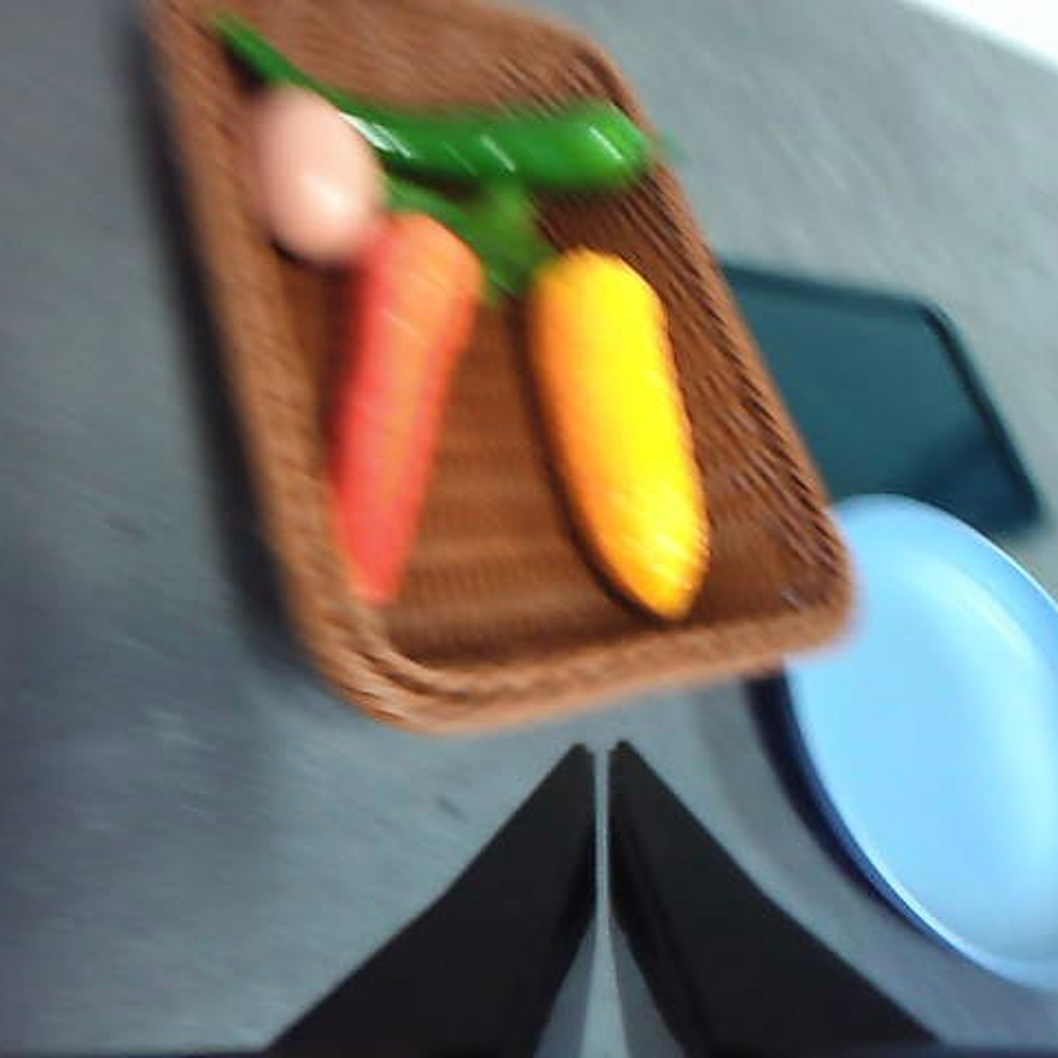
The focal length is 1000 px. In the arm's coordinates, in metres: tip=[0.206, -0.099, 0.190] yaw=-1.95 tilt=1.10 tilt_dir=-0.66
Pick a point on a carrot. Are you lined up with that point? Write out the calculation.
Carrot: at (400, 397)
Going straight down, the gripper lands at: (260, 1052)
Gap right in the image ≈ -0.006 m (as if seen from straight overhead; perspective puts the point's pixel right of the landing spot)
Gap up in the image ≈ 0.175 m
Image right, in the arm's axes = (cos(yaw), sin(yaw)) = (cos(-1.95), sin(-1.95)) = (-0.370, -0.929)
Image up, in the arm's axes = (-sin(yaw), cos(yaw)) = (0.929, -0.370)
Move = gap right * image right + gap up * image up = -0.006 * (-0.370, -0.929) + 0.175 * (0.929, -0.370) = (0.165, -0.059) m
New position = tip + move = (0.206, -0.099) + (0.165, -0.059) = (0.371, -0.158) m
Length of the move = sqrt(0.165^2 + (-0.059)^2) = 0.175 m
Lined up (within 0.02 m)? 0.175 >= 0.02, so no
